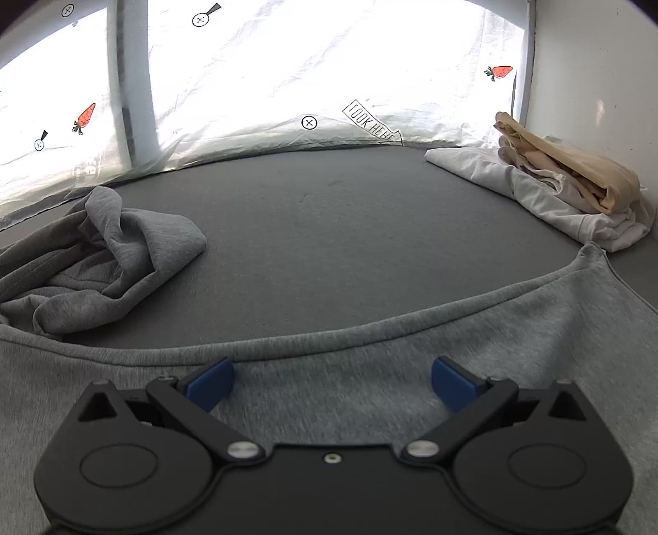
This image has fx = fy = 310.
Prompt: How far does the camera sit from the spot at 393,371? Use a full sentence.
Response: Measured from the camera, the spot at 393,371 is 160 mm away.

Prompt: What's the camera depth reading for the spot at 425,193? Use a full sentence.
Response: Along the camera's viewing axis, the spot at 425,193 is 363 mm out.

Prompt: how far apart the spot at 241,44 and the spot at 574,298
Use a full sentence.
Response: Between the spot at 241,44 and the spot at 574,298, the distance is 572 mm.

Prompt: In the actual world, the spot at 479,370 is how far from the spot at 393,371? Use a full sentence.
Response: Going straight from the spot at 479,370 to the spot at 393,371 covers 51 mm.

Prompt: How far is the spot at 425,193 to the spot at 343,75? Use a full sentence.
Response: The straight-line distance between the spot at 425,193 and the spot at 343,75 is 315 mm.

Prompt: Does the camera see the spot at 241,44 from a shorter distance than the spot at 479,370? Answer yes or no.
Response: no

Prompt: What's farther from the viewpoint: the spot at 343,75 or the spot at 574,298? Use a full sentence.
Response: Of the spot at 343,75 and the spot at 574,298, the one sitting further away is the spot at 343,75.

